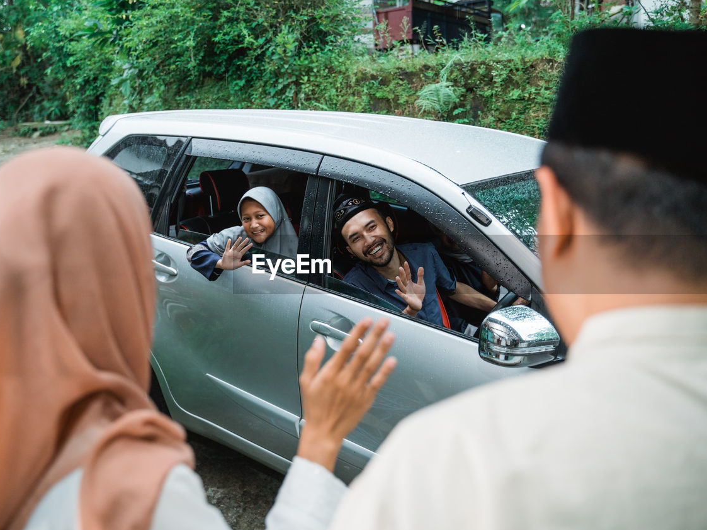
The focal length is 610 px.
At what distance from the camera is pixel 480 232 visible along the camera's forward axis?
84.3 inches

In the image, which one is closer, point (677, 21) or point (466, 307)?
point (466, 307)

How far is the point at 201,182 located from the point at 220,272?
1.14m

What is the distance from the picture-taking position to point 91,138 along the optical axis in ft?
39.4

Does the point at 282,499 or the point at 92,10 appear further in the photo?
the point at 92,10

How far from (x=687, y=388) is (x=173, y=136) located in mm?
2880

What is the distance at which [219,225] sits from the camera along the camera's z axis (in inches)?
141

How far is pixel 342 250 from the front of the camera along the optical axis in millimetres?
2850

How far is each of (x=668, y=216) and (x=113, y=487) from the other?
83 cm

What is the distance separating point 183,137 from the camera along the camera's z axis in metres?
3.07

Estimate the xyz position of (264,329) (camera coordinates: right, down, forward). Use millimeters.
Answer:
(-382, 275, 2614)

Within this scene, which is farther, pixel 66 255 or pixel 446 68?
pixel 446 68

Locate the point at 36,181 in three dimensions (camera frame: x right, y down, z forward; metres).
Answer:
(-0.49, -0.13, 0.94)

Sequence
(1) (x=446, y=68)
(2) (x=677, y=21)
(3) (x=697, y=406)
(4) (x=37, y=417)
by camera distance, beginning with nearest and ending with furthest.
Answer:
(3) (x=697, y=406) < (4) (x=37, y=417) < (2) (x=677, y=21) < (1) (x=446, y=68)

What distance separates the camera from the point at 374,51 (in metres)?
8.50

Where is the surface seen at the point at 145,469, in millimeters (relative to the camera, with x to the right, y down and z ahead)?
(-308, 304, 908)

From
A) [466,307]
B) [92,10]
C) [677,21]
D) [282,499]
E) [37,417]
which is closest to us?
[37,417]

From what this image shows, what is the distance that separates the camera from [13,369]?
0.90m

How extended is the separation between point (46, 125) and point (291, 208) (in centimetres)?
1567

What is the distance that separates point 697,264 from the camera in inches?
29.8

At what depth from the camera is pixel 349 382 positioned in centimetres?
114

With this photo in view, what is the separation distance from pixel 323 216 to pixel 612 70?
1817mm

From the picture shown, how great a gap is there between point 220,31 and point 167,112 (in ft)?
16.4
